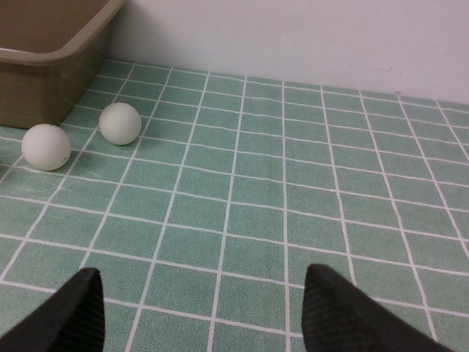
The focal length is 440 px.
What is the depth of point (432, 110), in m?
0.537
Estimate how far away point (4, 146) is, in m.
0.416
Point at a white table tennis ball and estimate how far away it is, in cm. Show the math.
Position in the image: (118, 121)
Endpoints: (119, 102), (119, 144)
Size in the image = 144 - 102 = 42 px
Actual size ~ 3.9 cm
Distance from the camera = focal length * actual size / size in the image = 440 * 3.9 / 42 = 40.9 cm
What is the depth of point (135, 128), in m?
0.420
